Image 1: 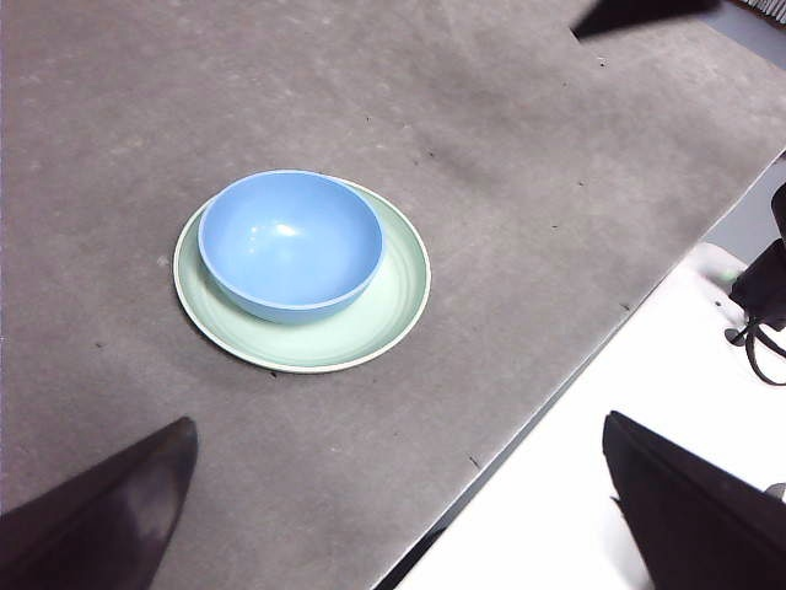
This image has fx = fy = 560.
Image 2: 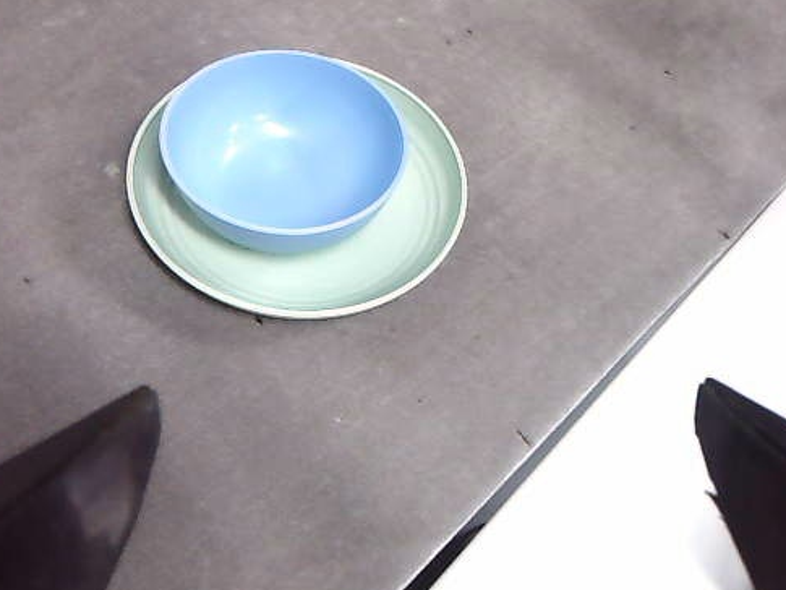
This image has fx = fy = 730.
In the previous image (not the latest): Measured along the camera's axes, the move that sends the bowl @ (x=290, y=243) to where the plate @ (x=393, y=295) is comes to 3.5 in right, 1.7 in down and 0.5 in back.
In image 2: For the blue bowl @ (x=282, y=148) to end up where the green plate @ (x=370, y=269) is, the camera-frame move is 2.3 in right, 3.0 in down and 1.4 in back.
